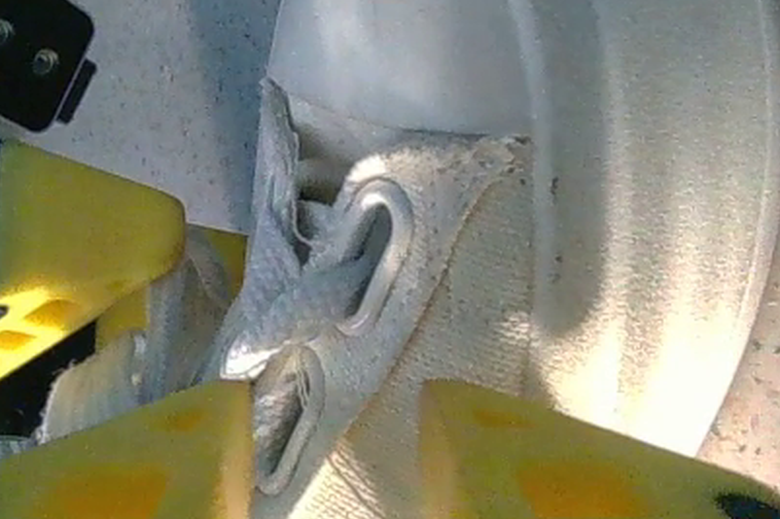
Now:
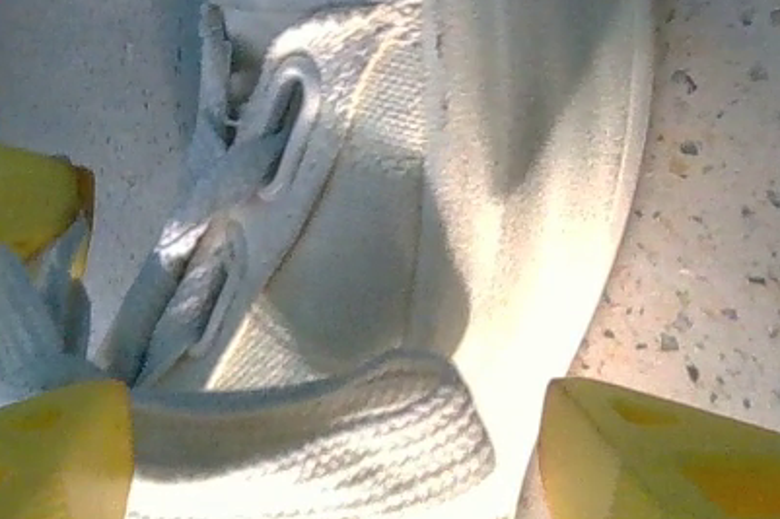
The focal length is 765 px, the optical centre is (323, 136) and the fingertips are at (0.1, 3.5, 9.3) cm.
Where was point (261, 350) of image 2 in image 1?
[342, 501]
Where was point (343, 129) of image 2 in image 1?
[438, 269]
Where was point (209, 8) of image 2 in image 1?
[270, 87]
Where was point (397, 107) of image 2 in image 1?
[502, 252]
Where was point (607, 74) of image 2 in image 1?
[735, 206]
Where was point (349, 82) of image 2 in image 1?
[445, 219]
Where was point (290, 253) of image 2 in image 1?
[375, 399]
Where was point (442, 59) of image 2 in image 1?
[556, 205]
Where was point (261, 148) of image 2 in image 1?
[341, 278]
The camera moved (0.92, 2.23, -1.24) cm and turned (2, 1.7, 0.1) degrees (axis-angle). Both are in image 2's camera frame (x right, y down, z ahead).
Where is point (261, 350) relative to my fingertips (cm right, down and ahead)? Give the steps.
Same point in image 1: (342, 501)
Lens distortion: small
With the camera's turn undone = (342, 501) rotated by (-2, -1.7, -0.1) degrees = (320, 534)
Disparity in y = 534 - 350 = 184 px
Pixels from centre = 534 - 136 = 398 px
Depth = (focal length × move down - pixels from centre × move ahead) / disparity = (765 × 2.23 - 398 × (-1.24)) / 184 = (1705.95 - (-493.52)) / 184 = 2199.47 / 184 = 12.0 cm
Right of the camera = (x - centre x) × depth / focal length = (261 - 323) × 12.0 / 765 = -1.0 cm
Down from the camera = (y - centre y) × depth / focal length = (350 - 136) × 12.0 / 765 = 3.4 cm
Offset = (right, down, depth) - fingertips = (-1.0, 3.4, 12.0) - (0.1, 3.5, 9.3) = (-1.1, -0.1, 2.7) cm
Would the fingertips close on that exact spot? no
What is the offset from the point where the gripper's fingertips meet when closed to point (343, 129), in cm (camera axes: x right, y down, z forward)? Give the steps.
Same point in image 1: (438, 269)
Lens distortion: small
With the camera's turn undone = (438, 269) rotated by (-2, -1.7, -0.1) degrees = (416, 296)
Disparity in y = 296 - 129 = 167 px
Pixels from centre = 296 - 136 = 160 px
Depth = (focal length × move down - pixels from centre × move ahead) / disparity = (765 × 2.23 - 160 × (-1.24)) / 167 = (1705.95 - (-198.4)) / 167 = 1904.35 / 167 = 11.4 cm
Right of the camera = (x - centre x) × depth / focal length = (343 - 323) × 11.4 / 765 = 0.3 cm
Down from the camera = (y - centre y) × depth / focal length = (129 - 136) × 11.4 / 765 = -0.1 cm
Offset = (right, down, depth) - fingertips = (0.3, -0.1, 11.4) - (0.1, 3.5, 9.3) = (0.2, -3.6, 2.1) cm
Would the fingertips close on that exact spot? no
